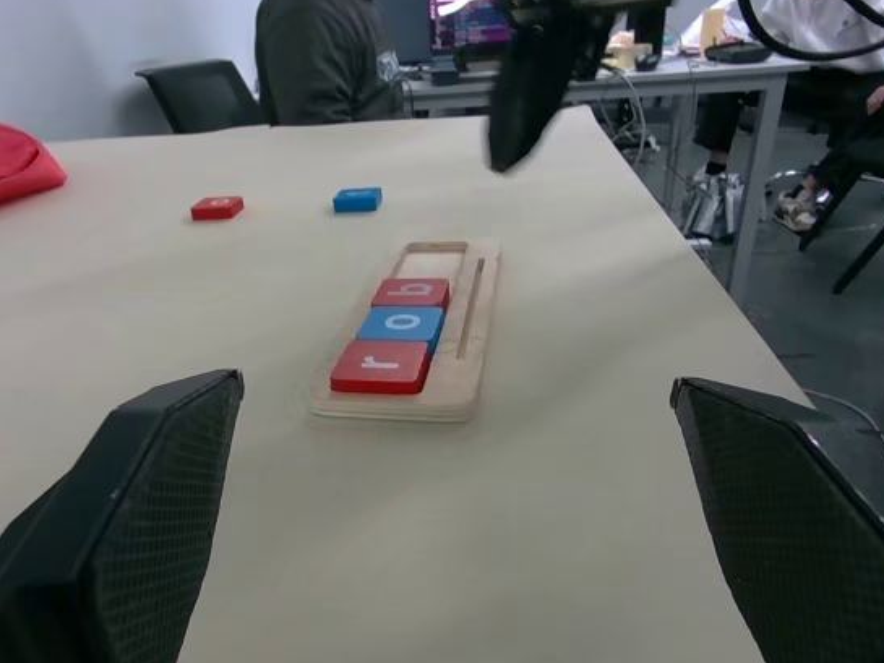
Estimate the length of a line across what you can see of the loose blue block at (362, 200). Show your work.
True size ~ 3.3 cm
Edge pixels: (333, 200), (381, 200)
Size in the image = 381 - 333 = 48 px
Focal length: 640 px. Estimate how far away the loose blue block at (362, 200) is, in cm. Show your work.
Distance from the camera = focal length * true size / size in the image = 640 * 3.3 / 48 = 44.0 cm
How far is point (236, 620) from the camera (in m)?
0.12
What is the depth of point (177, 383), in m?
0.09
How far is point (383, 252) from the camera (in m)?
0.34
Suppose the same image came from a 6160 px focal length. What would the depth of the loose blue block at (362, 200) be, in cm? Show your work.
Distance from the camera = focal length * true size / size in the image = 6160 * 3.3 / 48 = 423.5 cm
